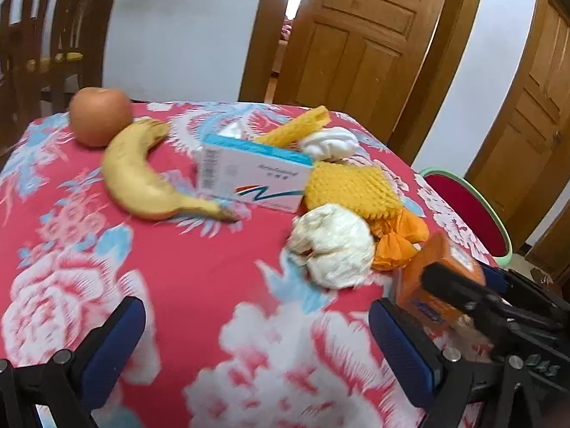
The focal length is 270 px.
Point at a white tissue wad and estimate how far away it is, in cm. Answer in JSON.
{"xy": [330, 239], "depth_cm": 16.5}
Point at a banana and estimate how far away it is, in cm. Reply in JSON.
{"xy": [131, 181], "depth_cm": 17.4}
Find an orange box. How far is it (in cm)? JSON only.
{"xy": [431, 311], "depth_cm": 14.0}
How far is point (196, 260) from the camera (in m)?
0.175
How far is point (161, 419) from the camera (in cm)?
9.9
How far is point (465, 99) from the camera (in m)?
0.923
